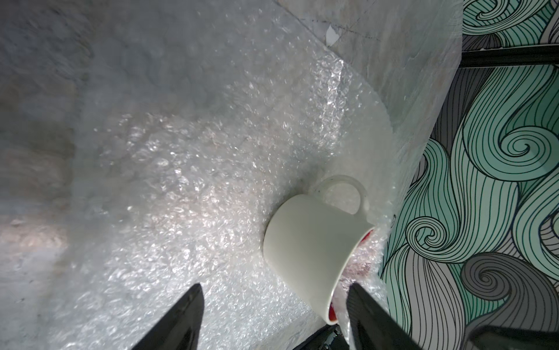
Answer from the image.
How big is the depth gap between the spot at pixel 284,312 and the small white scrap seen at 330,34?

8.8 centimeters

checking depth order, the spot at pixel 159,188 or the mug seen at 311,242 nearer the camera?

the spot at pixel 159,188

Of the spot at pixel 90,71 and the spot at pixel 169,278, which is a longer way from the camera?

the spot at pixel 169,278

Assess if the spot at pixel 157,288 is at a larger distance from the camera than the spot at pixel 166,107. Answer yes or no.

yes

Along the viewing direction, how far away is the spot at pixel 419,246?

64.6 centimeters

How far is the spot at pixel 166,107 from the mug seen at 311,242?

13.8 centimeters

